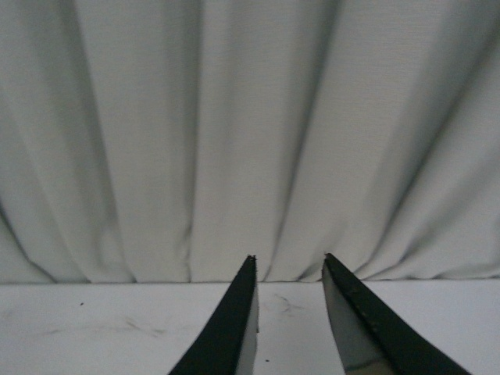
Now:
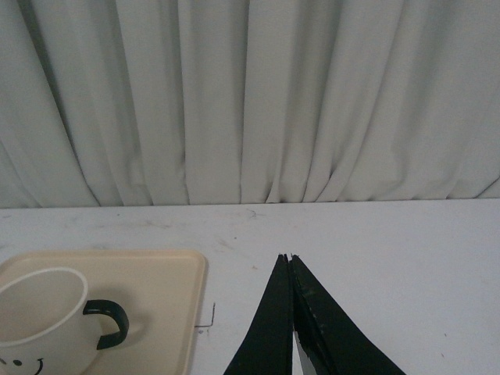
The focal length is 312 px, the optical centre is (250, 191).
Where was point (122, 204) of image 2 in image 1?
[89, 281]
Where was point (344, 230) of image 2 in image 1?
hidden
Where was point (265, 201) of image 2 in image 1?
[299, 280]
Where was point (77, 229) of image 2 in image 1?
[12, 336]
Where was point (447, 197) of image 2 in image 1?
out of view
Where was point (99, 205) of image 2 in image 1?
[54, 281]
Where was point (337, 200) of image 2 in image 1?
[396, 278]
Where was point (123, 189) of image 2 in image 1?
[90, 269]
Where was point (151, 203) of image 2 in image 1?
[134, 280]
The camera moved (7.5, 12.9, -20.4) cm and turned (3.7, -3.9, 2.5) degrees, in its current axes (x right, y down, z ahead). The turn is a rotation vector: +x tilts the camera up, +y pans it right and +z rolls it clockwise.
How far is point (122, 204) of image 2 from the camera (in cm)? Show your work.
Match in image 1: (89, 281)
Lens distortion: small
With the camera's turn undone = (89, 281) rotated by (-3.7, 3.9, -2.5) degrees = (116, 306)
Shift in y = 306 - 204 = 102 px
Pixels from centre = 306 - 191 = 115 px
Depth = (focal length · move down - pixels from centre · move ahead) / shift = (312 · 12.9 - 115 · (-20.4)) / 102 = (4024.8 - (-2346)) / 102 = 6370.8 / 102 = 62.5 cm
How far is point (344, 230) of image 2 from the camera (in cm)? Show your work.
Match in image 1: hidden, so can't triangulate
Estimated depth ≈ 55.4 cm
